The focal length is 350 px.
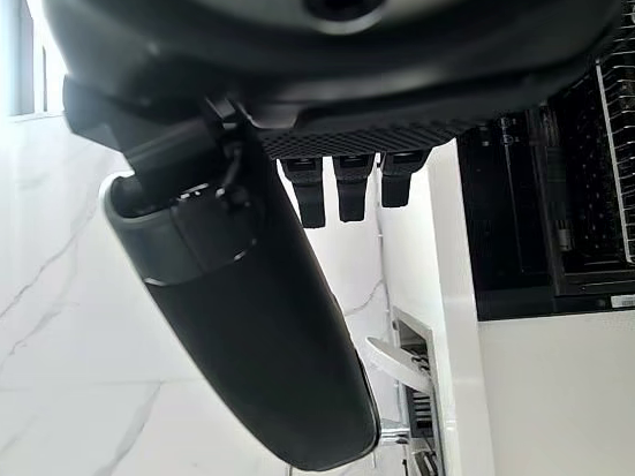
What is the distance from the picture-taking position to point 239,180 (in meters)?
0.06

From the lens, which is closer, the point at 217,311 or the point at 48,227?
the point at 217,311

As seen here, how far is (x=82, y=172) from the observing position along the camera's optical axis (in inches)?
38.50

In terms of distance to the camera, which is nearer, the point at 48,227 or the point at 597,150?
the point at 597,150

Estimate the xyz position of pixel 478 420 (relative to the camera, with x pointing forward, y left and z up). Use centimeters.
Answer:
(40.7, -18.9, -21.4)

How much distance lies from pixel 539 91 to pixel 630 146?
1.763 feet

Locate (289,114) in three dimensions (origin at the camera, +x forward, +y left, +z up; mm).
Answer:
(61, 5, 22)

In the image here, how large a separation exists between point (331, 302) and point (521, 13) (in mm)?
61

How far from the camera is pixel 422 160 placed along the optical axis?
12.9cm

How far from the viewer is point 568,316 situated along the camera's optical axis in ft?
1.43

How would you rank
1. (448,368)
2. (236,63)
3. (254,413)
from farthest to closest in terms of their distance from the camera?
(448,368)
(254,413)
(236,63)

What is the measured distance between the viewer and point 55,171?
0.98m

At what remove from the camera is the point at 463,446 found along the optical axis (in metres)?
0.40

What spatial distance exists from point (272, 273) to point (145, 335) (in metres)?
0.99

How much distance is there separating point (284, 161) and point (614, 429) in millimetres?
537

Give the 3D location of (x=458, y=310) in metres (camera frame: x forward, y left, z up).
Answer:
(0.419, -0.168, -0.087)

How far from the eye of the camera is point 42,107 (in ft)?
3.47

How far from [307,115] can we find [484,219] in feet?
1.45

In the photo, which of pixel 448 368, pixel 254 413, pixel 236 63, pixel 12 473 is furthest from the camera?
pixel 12 473

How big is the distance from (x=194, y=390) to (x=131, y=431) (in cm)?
20.2

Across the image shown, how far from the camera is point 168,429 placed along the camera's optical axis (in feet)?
2.89

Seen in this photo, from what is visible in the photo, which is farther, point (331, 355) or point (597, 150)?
point (597, 150)

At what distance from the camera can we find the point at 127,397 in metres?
0.90
